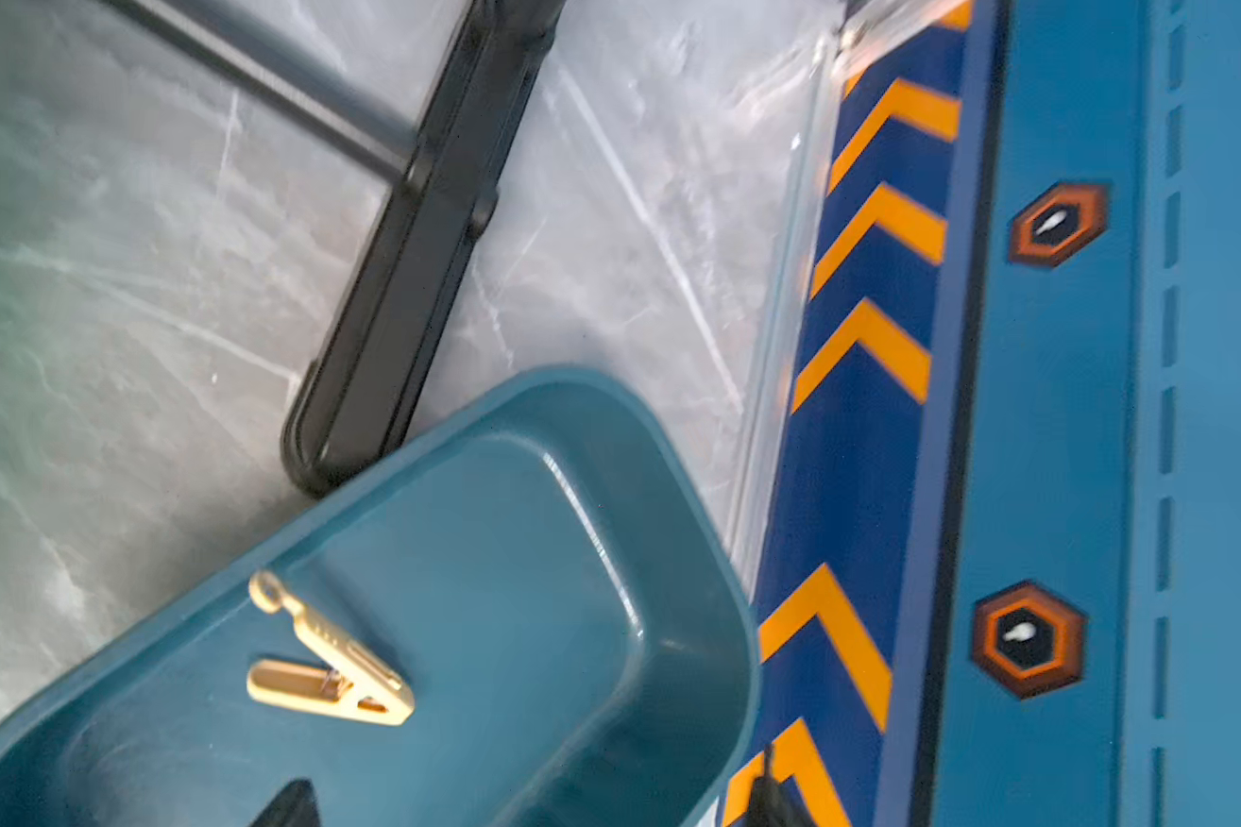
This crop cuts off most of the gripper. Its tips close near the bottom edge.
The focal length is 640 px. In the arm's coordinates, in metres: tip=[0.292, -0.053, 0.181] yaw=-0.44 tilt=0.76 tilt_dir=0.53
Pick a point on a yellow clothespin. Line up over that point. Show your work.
Yellow clothespin: pixel (333, 668)
Going straight down, the gripper lands at: (338, 655)
Error right in the picture ~ 0.000 m
Error up in the picture ~ -0.007 m
Picture right, in the arm's axes = (cos(yaw), sin(yaw)) = (cos(-0.44), sin(-0.44)) = (0.905, -0.426)
Picture up, in the arm's axes = (-sin(yaw), cos(yaw)) = (0.426, 0.905)
Move = error right * picture right + error up * picture up = 0.000 * (0.905, -0.426) + (-0.007) * (0.426, 0.905) = (-0.003, -0.006) m
Goal = tip + move = (0.292, -0.053) + (-0.003, -0.006) = (0.289, -0.059) m
Length of the move = sqrt((-0.003)**2 + (-0.006)**2) = 0.007 m
Lined up before the move (within 0.02 m)? 0.007 < 0.02, so yes
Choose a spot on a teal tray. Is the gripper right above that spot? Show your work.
Teal tray: pixel (528, 508)
Going straight down, the gripper lands at: (338, 655)
Error right in the picture ~ 0.082 m
Error up in the picture ~ 0.052 m
Picture right, in the arm's axes = (cos(yaw), sin(yaw)) = (cos(-0.44), sin(-0.44)) = (0.905, -0.426)
Picture up, in the arm's axes = (-sin(yaw), cos(yaw)) = (0.426, 0.905)
Move = error right * picture right + error up * picture up = 0.082 * (0.905, -0.426) + 0.052 * (0.426, 0.905) = (0.096, 0.012) m
Goal = tip + move = (0.292, -0.053) + (0.096, 0.012) = (0.388, -0.041) m
Length of the move = sqrt(0.096**2 + 0.012**2) = 0.097 m
Lined up (within 0.02 m)? 0.097 >= 0.02, so no
